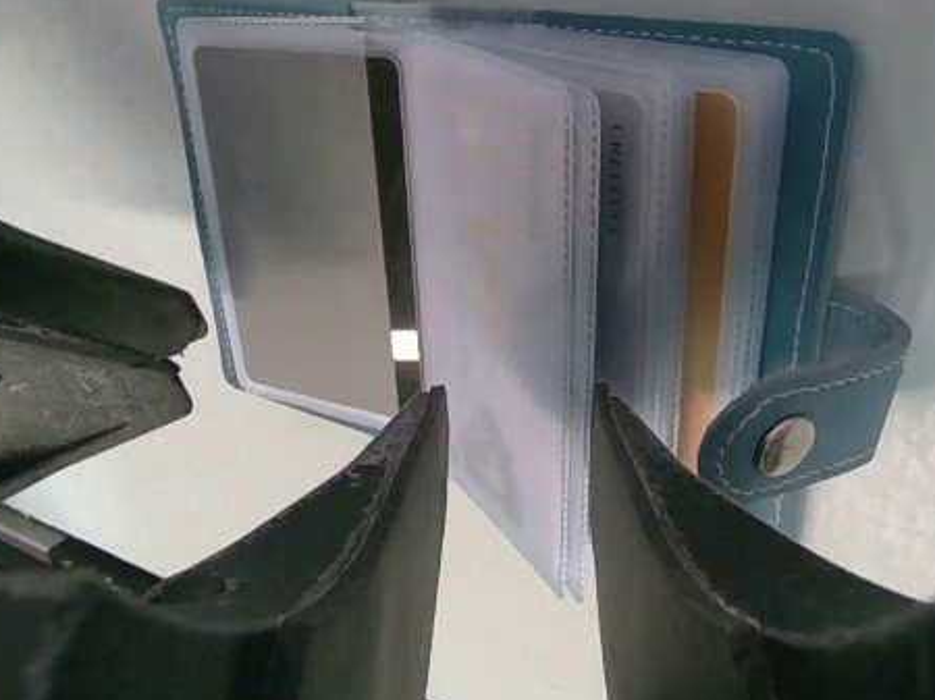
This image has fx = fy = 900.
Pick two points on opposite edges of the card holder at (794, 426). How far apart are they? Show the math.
Actual size ≈ 10.3 cm
Opposite edges: (519, 549), (541, 12)
Size in the image = √((541 − 519)² + (549 − 12)²) = 537 px
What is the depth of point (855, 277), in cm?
14.8
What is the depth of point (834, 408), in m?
0.139
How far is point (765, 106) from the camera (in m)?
0.134
